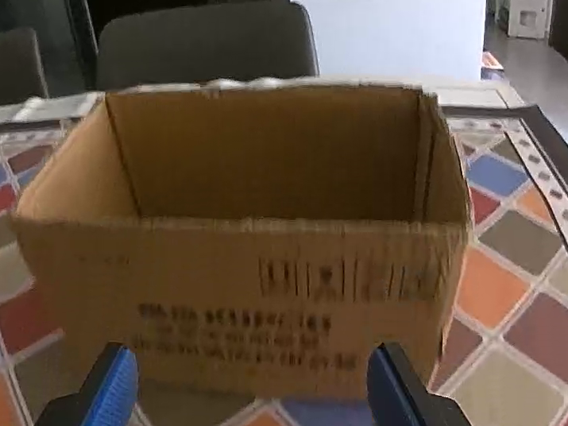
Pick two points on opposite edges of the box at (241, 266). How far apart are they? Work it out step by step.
Real span ≈ 19.6 cm
Opposite edges: (239, 392), (244, 89)
Span in the image = √((244 - 239)² + (392 - 89)²) = 303 px
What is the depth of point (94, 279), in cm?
24.5
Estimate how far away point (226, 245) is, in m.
0.211
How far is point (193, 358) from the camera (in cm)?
27.8
